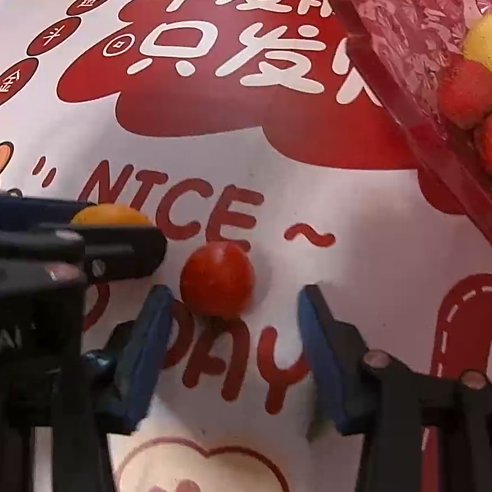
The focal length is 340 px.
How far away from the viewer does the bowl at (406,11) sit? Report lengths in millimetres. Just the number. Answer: 151
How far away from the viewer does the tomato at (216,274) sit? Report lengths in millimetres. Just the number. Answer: 112
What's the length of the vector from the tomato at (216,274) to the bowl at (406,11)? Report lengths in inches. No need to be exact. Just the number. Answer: 7
